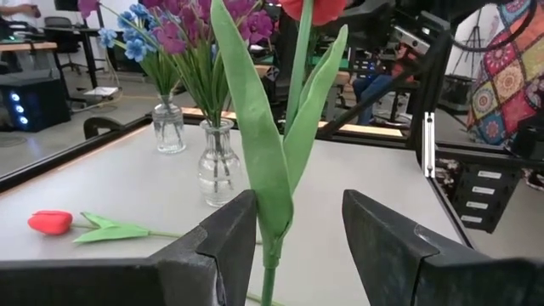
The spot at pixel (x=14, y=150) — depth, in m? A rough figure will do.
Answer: 2.76 m
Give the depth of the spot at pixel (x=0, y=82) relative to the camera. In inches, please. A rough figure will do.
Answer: 122 in
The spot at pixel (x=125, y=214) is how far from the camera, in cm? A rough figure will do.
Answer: 42 cm
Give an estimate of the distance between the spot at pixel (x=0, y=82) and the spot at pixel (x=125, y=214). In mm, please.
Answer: 4036 mm
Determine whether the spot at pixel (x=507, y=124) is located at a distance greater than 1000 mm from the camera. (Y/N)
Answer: Y
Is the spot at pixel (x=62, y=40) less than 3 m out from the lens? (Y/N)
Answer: N
